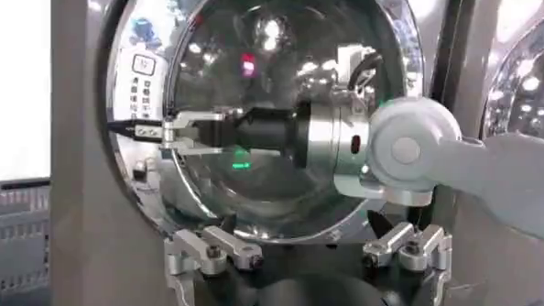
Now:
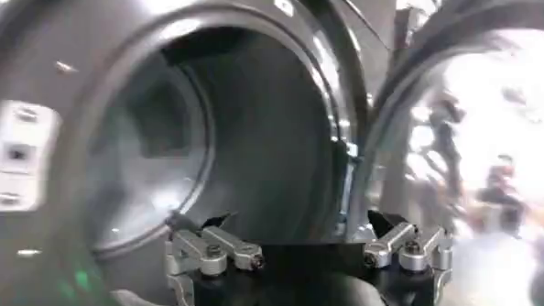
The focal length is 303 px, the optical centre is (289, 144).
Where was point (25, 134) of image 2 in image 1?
[129, 74]
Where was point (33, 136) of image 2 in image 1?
[134, 75]
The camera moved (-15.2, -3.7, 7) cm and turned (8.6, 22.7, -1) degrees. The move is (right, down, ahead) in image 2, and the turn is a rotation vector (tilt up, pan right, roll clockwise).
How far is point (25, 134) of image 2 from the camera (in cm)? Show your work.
In image 1: (129, 74)
Lens distortion: small
Without the rotation = (129, 74) rotated by (-8.6, -22.7, 1) degrees = (-68, 99)
Parallax in x = -68 - 25 = -93 px
Pixels from centre = -68 - 289 = -357 px
Depth = (focal length · move right - pixels from centre · move ahead) / parallax = (303 · (-15.2) - (-357) · 7) / (-93) = (-4605.6 - (-2499)) / (-93) = -2106.6 / (-93) = 22.7 cm
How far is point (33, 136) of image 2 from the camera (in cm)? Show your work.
In image 1: (134, 75)
Lens distortion: small
Without the rotation = (134, 75) rotated by (-8.6, -22.7, 1) degrees = (-59, 101)
Parallax in x = -59 - 33 = -92 px
Pixels from centre = -59 - 289 = -348 px
Depth = (focal length · move right - pixels from centre · move ahead) / parallax = (303 · (-15.2) - (-348) · 7) / (-92) = (-4605.6 - (-2436)) / (-92) = -2169.6 / (-92) = 23.6 cm
